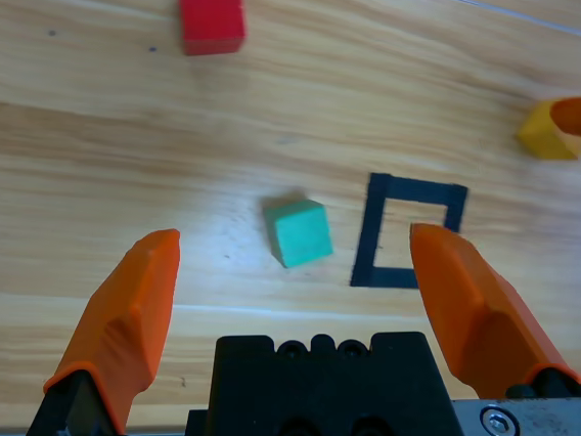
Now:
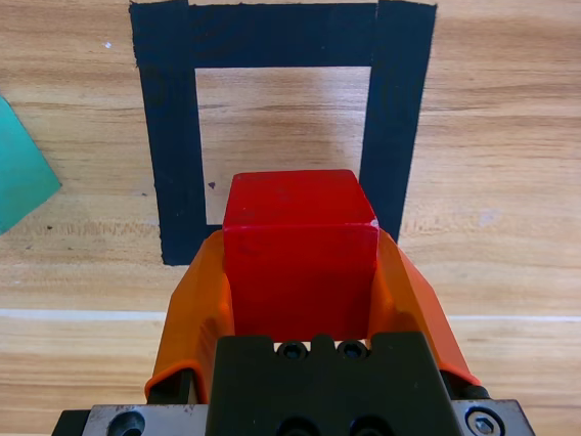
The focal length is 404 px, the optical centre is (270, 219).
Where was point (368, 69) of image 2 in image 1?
[446, 206]
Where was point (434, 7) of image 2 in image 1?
[467, 188]
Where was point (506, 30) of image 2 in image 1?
[489, 198]
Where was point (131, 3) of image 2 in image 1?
[371, 172]
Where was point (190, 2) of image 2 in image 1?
[391, 175]
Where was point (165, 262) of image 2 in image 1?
[350, 285]
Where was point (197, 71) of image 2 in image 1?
[386, 199]
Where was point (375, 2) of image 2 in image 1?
[450, 184]
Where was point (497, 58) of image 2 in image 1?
[486, 207]
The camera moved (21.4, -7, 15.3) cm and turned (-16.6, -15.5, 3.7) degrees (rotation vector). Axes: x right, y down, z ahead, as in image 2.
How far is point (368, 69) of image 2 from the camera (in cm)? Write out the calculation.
In image 1: (446, 206)
Lens distortion: small
Without the rotation = (446, 206) rotated by (16.6, 15.5, -3.7) degrees = (610, 50)
Parallax in x = 610 - 368 = 242 px
Pixels from centre = 610 - 270 = 340 px
Depth = (focal length * move right - pixels from centre * move ahead) / parallax = (404 * 21.4 - 340 * 15.3) / 242 = (8645.6 - 5202) / 242 = 3443.6 / 242 = 14.2 cm
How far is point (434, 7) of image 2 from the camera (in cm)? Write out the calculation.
In image 1: (467, 188)
Lens distortion: small
Without the rotation = (467, 188) rotated by (16.6, 15.5, -3.7) degrees = (646, 21)
Parallax in x = 646 - 434 = 212 px
Pixels from centre = 646 - 270 = 376 px
Depth = (focal length * move right - pixels from centre * move ahead) / parallax = (404 * 21.4 - 376 * 15.3) / 212 = (8645.6 - 5752.8) / 212 = 2892.8 / 212 = 13.6 cm
